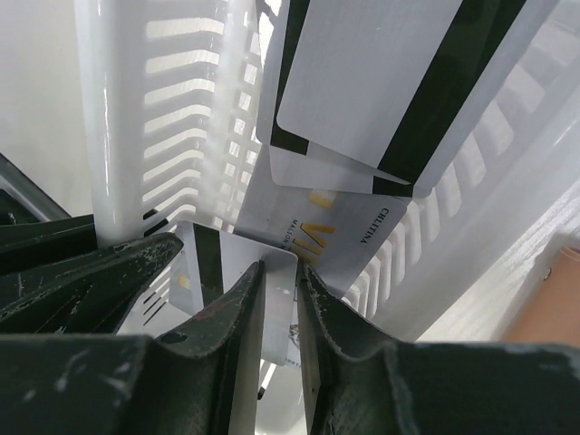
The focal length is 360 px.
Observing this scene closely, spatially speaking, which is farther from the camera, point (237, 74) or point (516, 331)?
point (516, 331)

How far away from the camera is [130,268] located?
4.96 inches

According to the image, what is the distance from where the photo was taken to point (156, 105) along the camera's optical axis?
115 mm

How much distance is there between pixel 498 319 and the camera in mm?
195

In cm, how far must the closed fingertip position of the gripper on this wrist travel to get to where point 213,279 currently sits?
3.6

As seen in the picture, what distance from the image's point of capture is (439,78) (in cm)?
9.2

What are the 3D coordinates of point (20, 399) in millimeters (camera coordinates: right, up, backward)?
(-23, -15, -30)

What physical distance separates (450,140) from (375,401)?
0.269 feet

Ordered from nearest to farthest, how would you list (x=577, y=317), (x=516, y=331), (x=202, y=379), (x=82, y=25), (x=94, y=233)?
1. (x=202, y=379)
2. (x=82, y=25)
3. (x=94, y=233)
4. (x=577, y=317)
5. (x=516, y=331)

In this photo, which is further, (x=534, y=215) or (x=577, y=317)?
(x=577, y=317)

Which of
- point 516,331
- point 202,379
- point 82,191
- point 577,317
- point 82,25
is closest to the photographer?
point 202,379

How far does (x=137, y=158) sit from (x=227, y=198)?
4.6 centimetres

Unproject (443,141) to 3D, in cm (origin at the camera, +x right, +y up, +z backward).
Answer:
(4.4, 2.3, -10.1)

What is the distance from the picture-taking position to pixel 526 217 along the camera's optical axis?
0.108 meters

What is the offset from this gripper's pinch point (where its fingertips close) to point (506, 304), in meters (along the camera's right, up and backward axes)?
(0.121, -0.025, -0.042)

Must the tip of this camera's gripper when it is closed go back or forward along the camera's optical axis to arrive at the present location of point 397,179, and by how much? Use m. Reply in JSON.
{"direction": "back", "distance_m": 0.037}

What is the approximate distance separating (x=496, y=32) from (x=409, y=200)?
0.170ft

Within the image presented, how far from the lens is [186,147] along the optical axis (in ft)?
0.457

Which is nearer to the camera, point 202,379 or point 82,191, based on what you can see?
point 202,379

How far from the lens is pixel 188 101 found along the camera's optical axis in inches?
5.16

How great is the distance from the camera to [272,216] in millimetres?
138

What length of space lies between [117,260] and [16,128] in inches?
12.87

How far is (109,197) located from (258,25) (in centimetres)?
7.5

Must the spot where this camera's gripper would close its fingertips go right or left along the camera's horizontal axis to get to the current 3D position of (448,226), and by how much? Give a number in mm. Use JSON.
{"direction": "right", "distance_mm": 57}

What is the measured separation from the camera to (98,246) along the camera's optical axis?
13.0 cm

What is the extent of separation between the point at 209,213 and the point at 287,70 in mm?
76

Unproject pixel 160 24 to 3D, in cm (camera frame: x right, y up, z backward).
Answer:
(-3.7, 5.7, -10.2)
